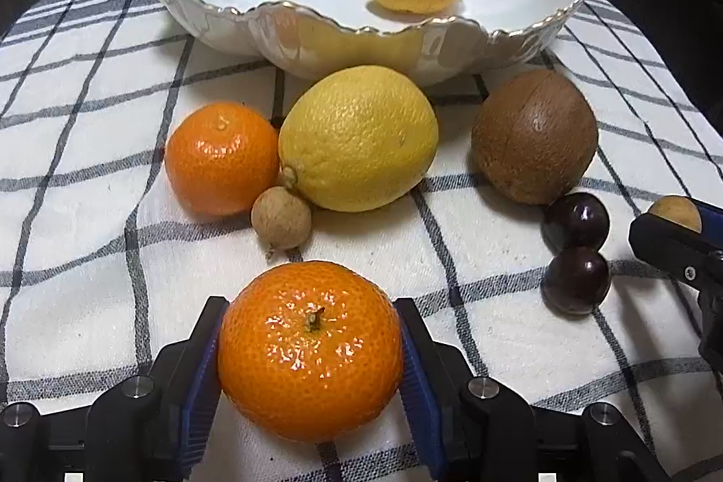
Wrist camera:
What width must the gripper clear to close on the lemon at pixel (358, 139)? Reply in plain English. In reality, the lemon at pixel (358, 139) is 5.8 cm wide.
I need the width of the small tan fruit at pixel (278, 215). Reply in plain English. From the image, the width of the small tan fruit at pixel (278, 215) is estimated at 2.1 cm.
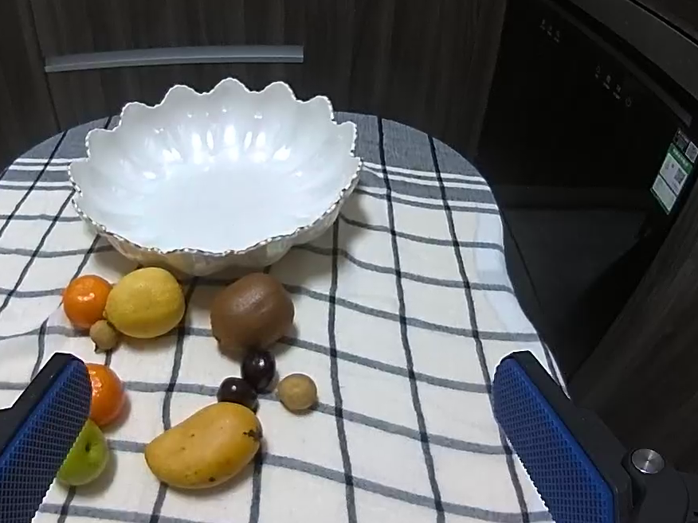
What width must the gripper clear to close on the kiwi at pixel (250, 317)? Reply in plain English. In reality, the kiwi at pixel (250, 317) is 6.3 cm wide.
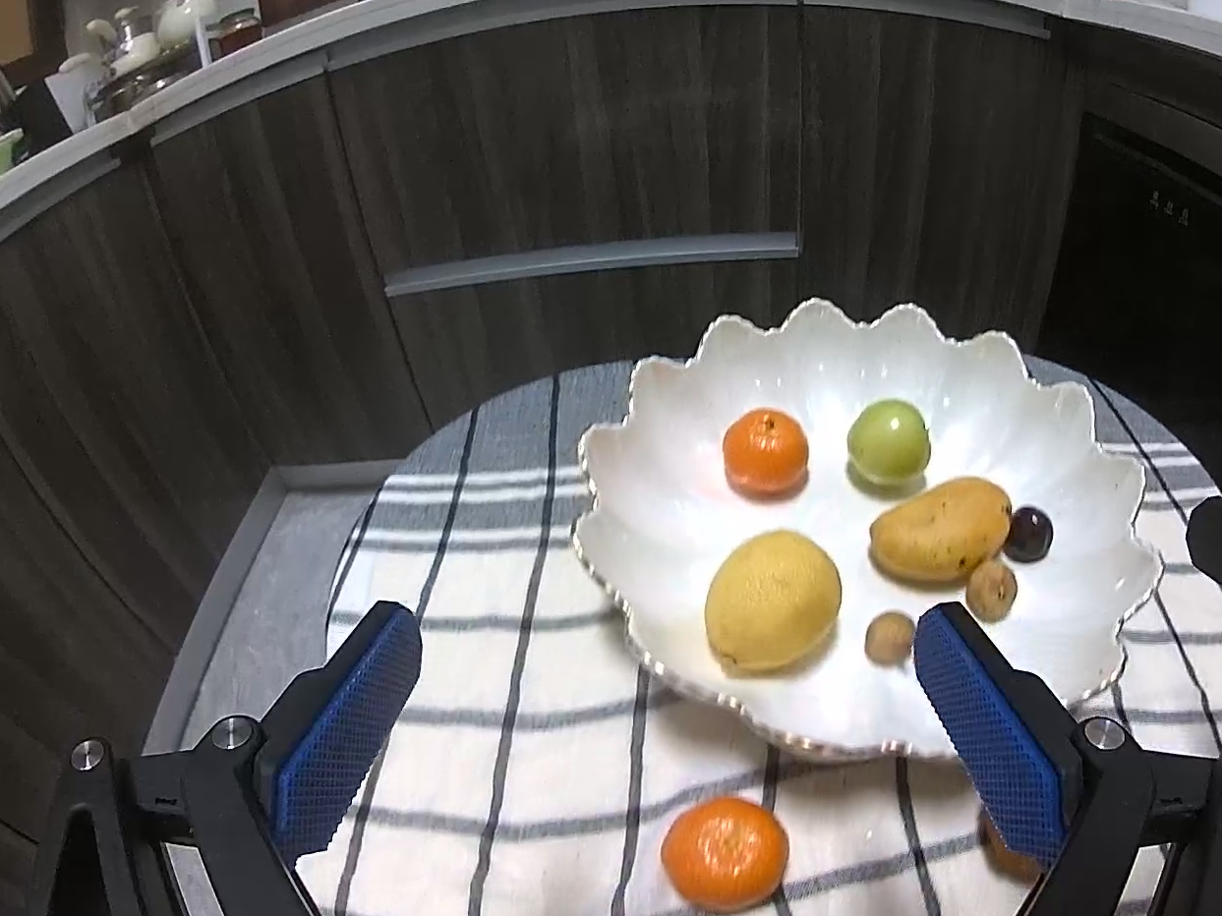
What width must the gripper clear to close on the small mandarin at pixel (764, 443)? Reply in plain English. In reality, the small mandarin at pixel (764, 443) is 4.6 cm wide.
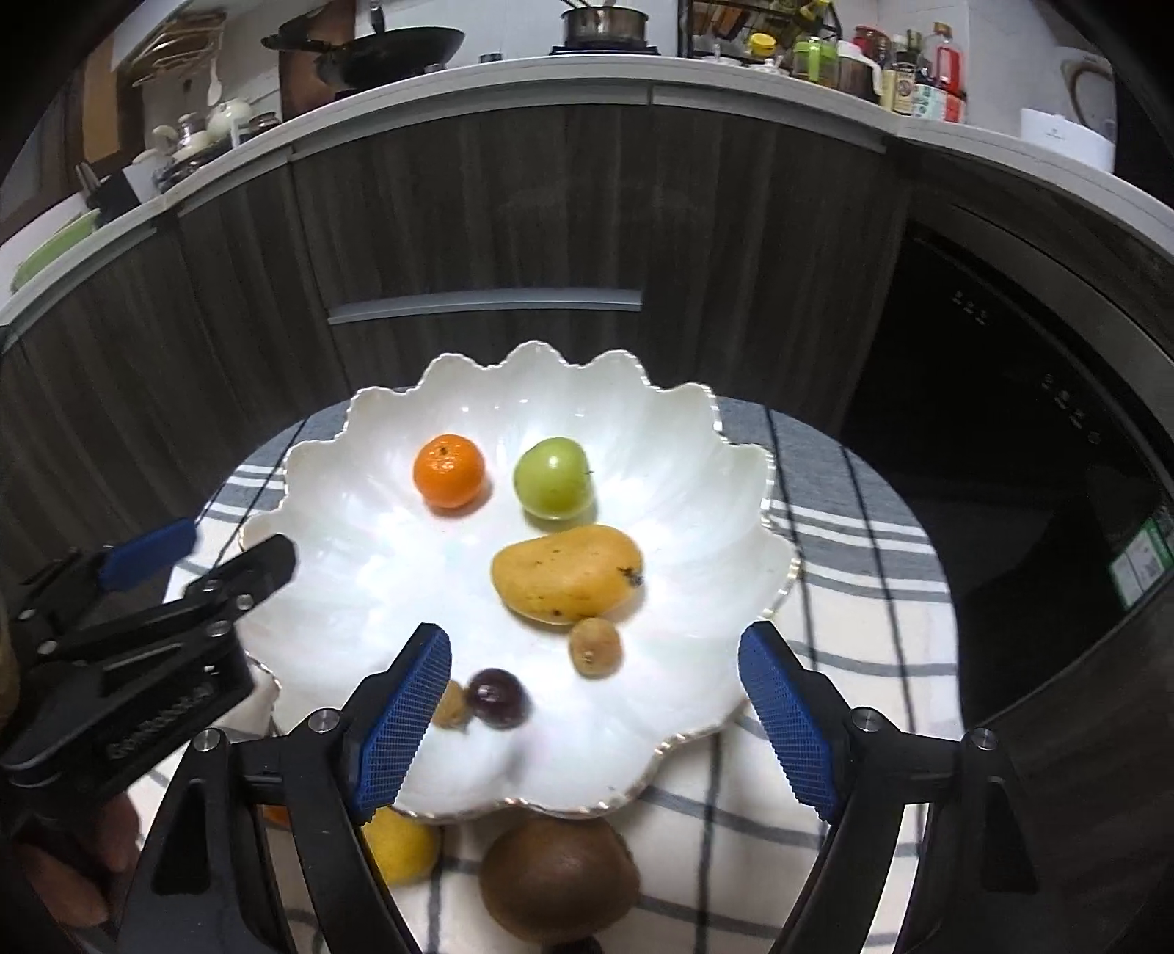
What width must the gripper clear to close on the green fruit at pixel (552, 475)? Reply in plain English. In reality, the green fruit at pixel (552, 475) is 4.3 cm wide.
